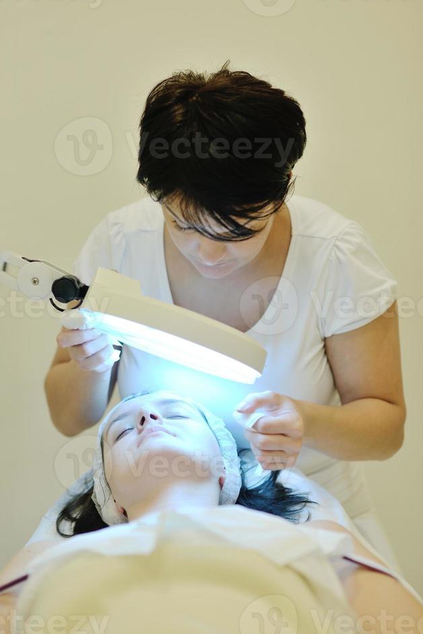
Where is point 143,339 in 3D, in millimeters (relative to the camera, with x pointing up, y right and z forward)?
(-33, -101, 1122)

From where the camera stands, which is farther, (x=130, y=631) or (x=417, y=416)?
(x=417, y=416)

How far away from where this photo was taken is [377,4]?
2122 millimetres

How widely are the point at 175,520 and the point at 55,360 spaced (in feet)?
2.14

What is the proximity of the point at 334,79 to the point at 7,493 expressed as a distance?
1.52m

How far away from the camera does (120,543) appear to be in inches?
40.7

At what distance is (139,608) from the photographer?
0.99m

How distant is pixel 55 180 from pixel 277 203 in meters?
1.16

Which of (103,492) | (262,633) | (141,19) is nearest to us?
(262,633)

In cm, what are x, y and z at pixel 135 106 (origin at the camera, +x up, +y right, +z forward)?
(59, -21, 213)

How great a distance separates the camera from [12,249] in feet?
7.22

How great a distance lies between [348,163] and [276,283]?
0.85 metres

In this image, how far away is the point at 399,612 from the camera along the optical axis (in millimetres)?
1103

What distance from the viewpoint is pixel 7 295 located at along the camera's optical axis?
2242mm

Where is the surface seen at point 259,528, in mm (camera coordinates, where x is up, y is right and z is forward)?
(-294, 67, 1054)

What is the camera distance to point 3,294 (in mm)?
2233

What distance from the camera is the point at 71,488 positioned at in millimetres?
1579

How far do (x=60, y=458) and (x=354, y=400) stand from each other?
1005 millimetres

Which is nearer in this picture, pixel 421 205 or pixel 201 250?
pixel 201 250

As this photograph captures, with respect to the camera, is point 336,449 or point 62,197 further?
point 62,197

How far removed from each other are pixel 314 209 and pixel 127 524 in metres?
0.73

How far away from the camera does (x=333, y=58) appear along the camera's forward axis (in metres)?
2.13

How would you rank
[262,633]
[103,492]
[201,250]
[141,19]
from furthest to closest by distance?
[141,19]
[103,492]
[201,250]
[262,633]
